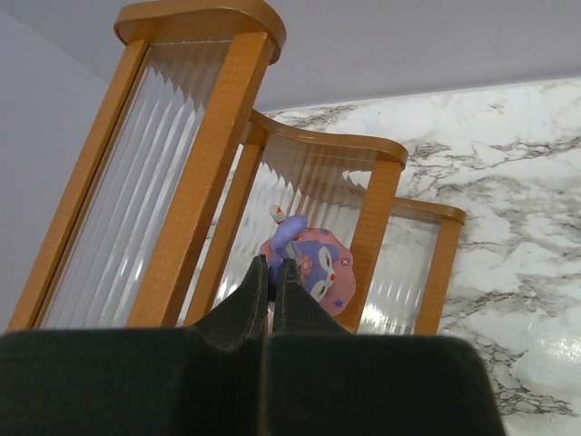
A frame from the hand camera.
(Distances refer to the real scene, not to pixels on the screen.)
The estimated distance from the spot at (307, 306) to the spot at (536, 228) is 35.1 centimeters.
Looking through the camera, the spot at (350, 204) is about 43.1 centimeters away.
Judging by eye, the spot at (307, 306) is 9.3 centimeters from the camera.
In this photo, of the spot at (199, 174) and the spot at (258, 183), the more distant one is the spot at (258, 183).
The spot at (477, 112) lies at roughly 40.7 centimeters from the camera.
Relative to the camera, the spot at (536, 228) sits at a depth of 35.1 centimeters.
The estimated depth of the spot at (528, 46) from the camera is 35.4 centimeters.
